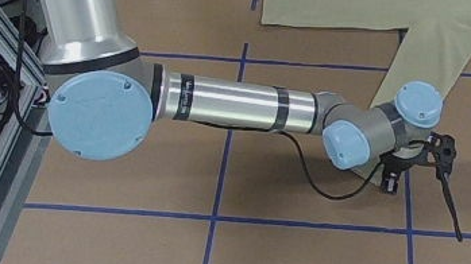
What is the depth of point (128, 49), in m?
0.62
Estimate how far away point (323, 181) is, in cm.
106.4
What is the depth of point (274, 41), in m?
1.29
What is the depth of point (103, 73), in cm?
58.7
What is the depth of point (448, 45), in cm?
127.8
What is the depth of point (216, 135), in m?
1.13
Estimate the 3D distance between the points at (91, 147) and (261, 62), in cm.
67.4
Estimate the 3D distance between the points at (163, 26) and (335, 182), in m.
0.62
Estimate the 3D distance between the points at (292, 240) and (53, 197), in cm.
50.9
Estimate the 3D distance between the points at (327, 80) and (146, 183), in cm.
47.6
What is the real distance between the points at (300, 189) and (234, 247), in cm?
17.7
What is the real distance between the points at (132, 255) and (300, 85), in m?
0.52
